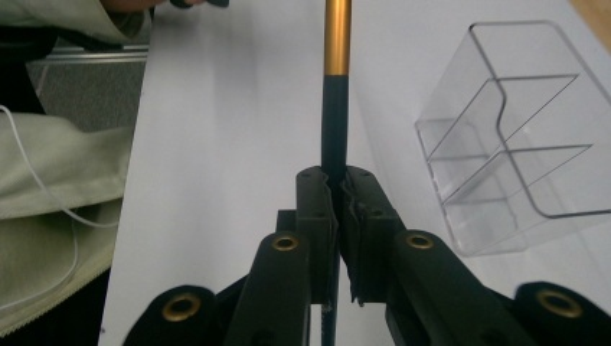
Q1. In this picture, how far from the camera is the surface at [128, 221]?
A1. about 0.232 meters

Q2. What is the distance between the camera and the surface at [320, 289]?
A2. about 0.076 meters

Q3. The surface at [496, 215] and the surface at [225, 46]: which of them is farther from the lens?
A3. the surface at [225, 46]

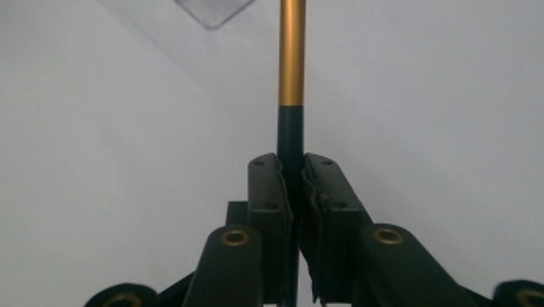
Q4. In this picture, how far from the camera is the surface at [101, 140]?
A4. about 0.239 meters

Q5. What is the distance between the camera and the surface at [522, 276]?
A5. about 0.206 meters

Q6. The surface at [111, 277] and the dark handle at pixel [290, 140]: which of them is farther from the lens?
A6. the surface at [111, 277]

